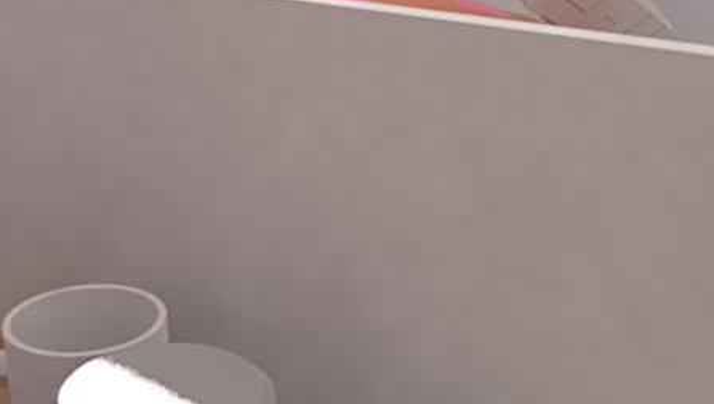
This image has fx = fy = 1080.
the camera and point (426,327) more than 21 cm apart? True or false? Answer: True
Measure how far point (517,358) and point (420,124) are from each other. Report lengths in cm. Round it. Digits only. Answer: 9
Work out how far point (314,315) is from the camera's viewpoint. Report lengths in cm. Round it. Digits only. Answer: 43
From where this photo was taken, how far away is point (420,124)? Report lengths in cm. Round it. Digits only. Answer: 37
What's the camera depth reading for point (517,358)? Report lengths in cm. Round it. Digits only. Answer: 37
I'd like the distance from the camera to point (519,197). Report lengths in cm. Round it. Digits only. Answer: 35
What's the z-distance of point (412,305) from the camera? Report lengths in cm. Round it. Digits only. Answer: 40
What is the distance between the camera and point (690,156)? Report lengths in cm. Round it. Digits only. Answer: 31
